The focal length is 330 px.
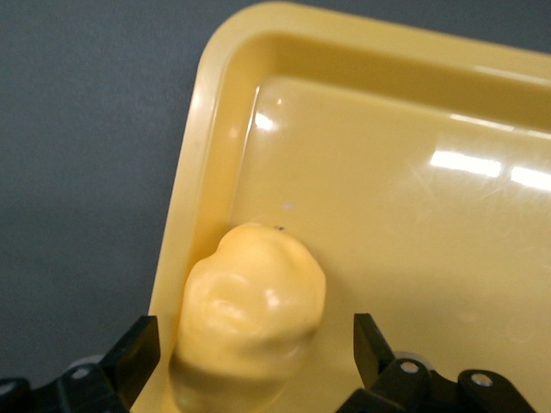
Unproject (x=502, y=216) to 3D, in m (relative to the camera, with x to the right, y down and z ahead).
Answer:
(0.124, 0.003, 0.183)

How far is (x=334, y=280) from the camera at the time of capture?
187 mm

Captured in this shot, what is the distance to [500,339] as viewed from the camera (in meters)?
0.18

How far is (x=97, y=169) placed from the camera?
193mm

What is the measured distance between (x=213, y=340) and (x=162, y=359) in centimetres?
4.4

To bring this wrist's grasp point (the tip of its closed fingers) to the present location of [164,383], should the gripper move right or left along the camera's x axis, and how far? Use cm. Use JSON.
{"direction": "left", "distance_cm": 4.7}

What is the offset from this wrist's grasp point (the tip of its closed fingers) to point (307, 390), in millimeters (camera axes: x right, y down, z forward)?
(27, 40, 25)

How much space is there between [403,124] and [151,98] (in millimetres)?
143

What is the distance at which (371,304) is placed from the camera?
0.19 m

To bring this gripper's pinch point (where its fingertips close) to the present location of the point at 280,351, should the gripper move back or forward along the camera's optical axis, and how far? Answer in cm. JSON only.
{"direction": "back", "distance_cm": 2.3}

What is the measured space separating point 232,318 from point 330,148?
10.4cm

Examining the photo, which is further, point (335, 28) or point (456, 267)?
point (456, 267)

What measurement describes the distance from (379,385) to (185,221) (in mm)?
108

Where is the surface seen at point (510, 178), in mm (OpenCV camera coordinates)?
(128, -18, 183)

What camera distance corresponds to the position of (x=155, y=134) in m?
0.19

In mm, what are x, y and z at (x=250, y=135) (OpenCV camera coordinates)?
(-15, -41, 185)

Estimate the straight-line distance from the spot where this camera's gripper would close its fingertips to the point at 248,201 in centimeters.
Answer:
7.1

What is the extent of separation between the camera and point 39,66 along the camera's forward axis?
0.19 meters

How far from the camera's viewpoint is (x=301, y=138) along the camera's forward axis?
185mm

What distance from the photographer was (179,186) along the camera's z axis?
158mm

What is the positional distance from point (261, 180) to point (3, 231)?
0.16 meters

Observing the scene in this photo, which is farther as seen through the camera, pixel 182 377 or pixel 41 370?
pixel 41 370

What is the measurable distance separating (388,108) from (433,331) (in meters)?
0.13

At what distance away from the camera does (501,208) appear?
0.18 metres

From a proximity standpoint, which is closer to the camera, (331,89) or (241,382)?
(241,382)
